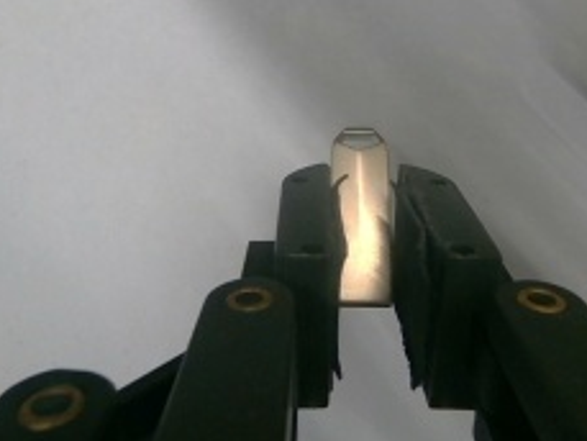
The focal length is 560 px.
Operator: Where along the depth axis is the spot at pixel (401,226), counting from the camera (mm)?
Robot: Roughly 92 millimeters
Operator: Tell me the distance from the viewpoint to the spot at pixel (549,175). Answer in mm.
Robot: Roughly 143 millimeters
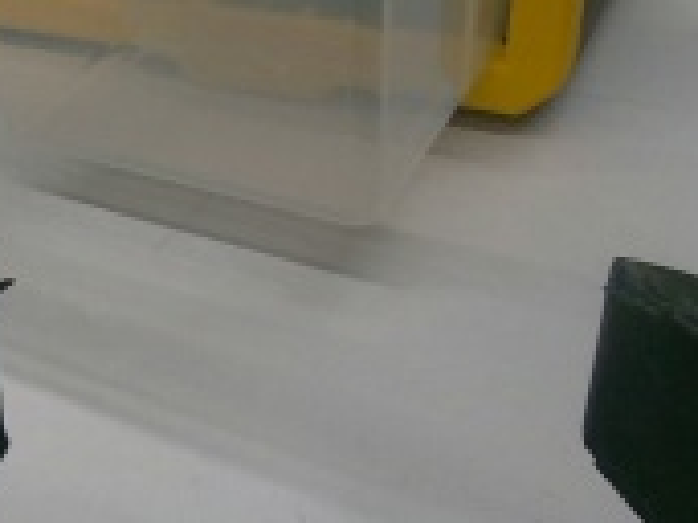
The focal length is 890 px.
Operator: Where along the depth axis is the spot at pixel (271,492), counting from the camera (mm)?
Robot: Roughly 175 millimeters
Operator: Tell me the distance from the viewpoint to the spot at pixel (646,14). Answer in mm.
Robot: Roughly 371 millimeters
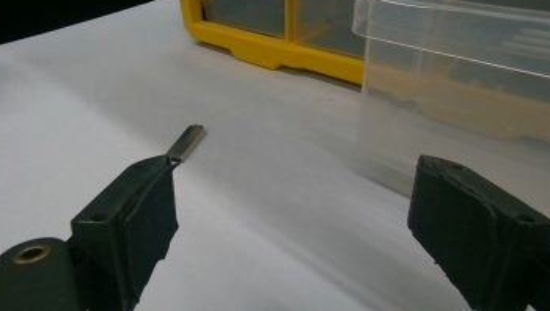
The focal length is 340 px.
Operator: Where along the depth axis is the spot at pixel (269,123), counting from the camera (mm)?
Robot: Roughly 248 millimeters
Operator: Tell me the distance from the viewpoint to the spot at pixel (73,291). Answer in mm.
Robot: Roughly 53 millimeters
